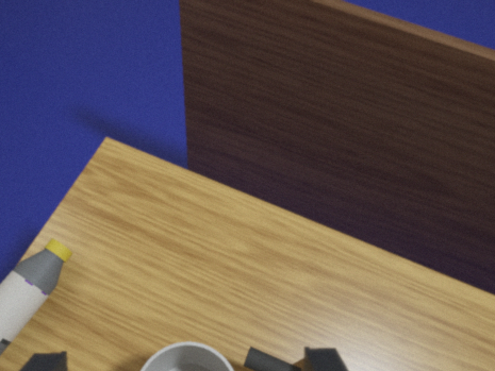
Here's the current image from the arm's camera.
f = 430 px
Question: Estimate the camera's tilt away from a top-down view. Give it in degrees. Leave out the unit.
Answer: 29

